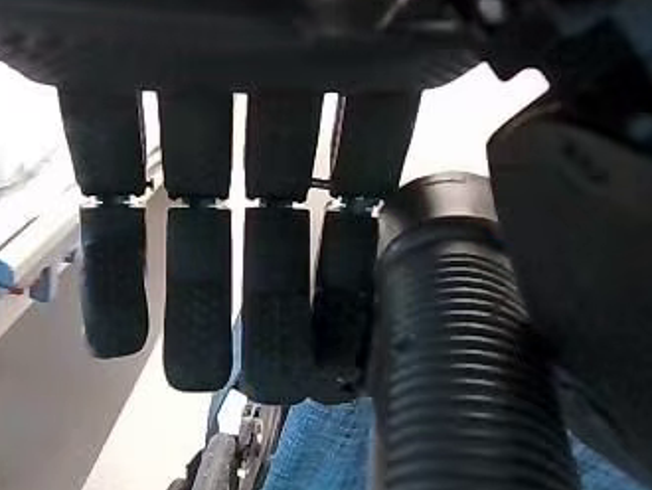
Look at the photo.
Prompt: Tell me the distance from the viewpoint to the point at (x=485, y=204). (Unit: inches)
Response: 3.8 inches

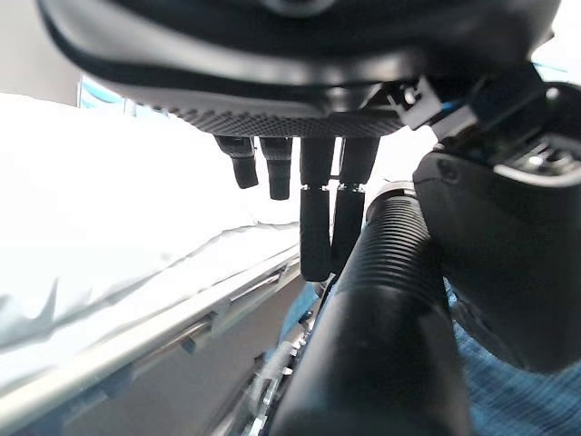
Prompt: Tell me the distance from the viewpoint to the point at (x=555, y=287). (Unit: inches)
Response: 2.6 inches

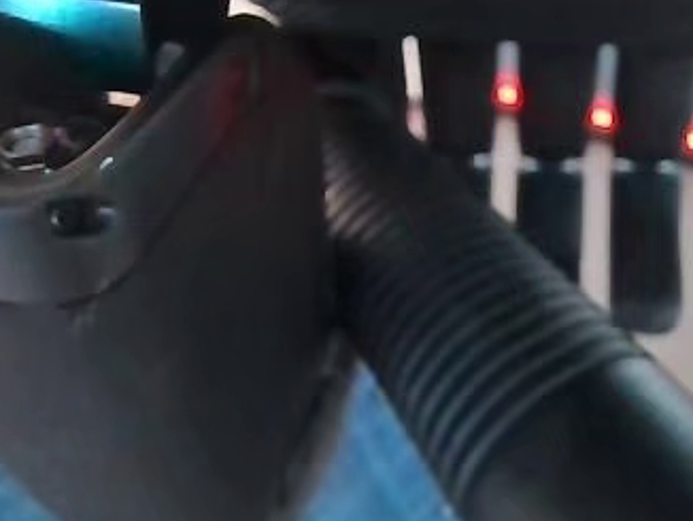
Prompt: Tell me the distance from the viewpoint to the point at (x=677, y=73). (Unit: inches)
Response: 3.7 inches

